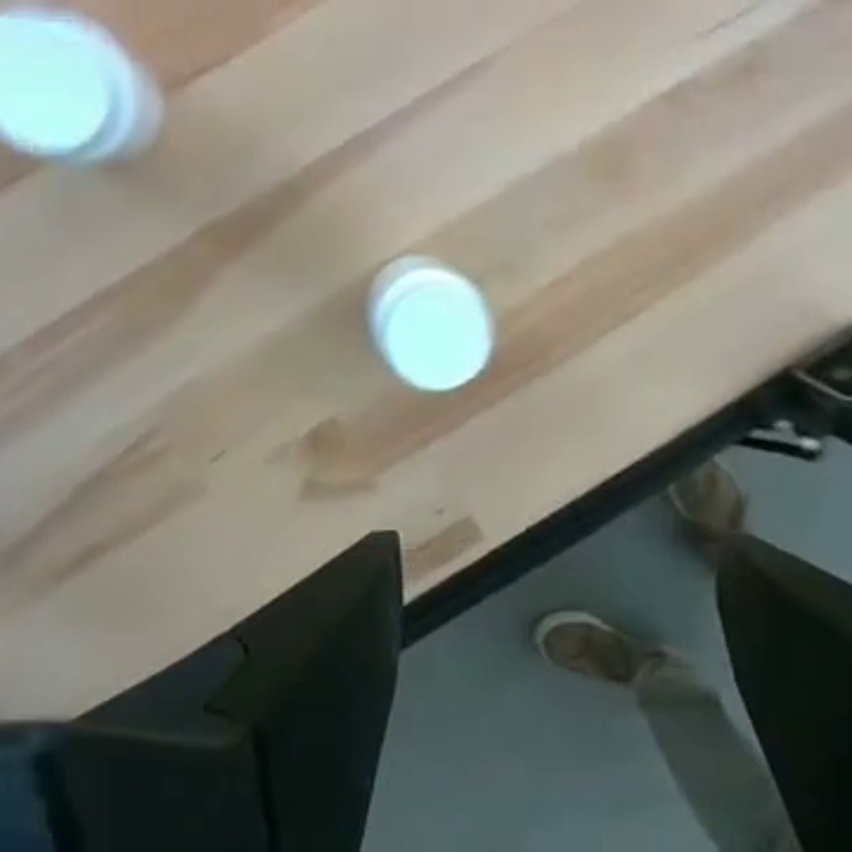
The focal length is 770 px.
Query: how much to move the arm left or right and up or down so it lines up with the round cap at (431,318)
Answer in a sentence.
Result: Move 3.1 centimetres left and 0.4 centimetres up.
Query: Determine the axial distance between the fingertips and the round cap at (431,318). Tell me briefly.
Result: 15.6 centimetres more.
